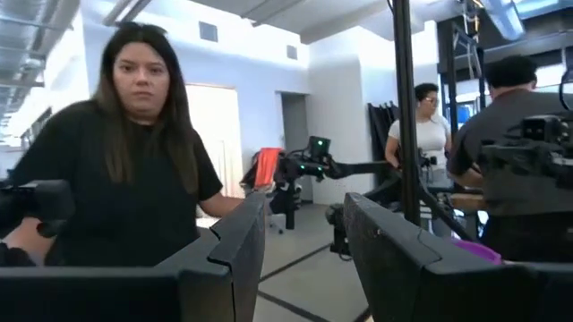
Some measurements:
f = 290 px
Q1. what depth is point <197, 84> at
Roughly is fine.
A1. 15 feet

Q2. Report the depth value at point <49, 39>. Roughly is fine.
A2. 12 feet

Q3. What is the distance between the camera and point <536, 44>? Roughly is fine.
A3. 12 feet

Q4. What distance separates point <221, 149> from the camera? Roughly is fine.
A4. 17 feet

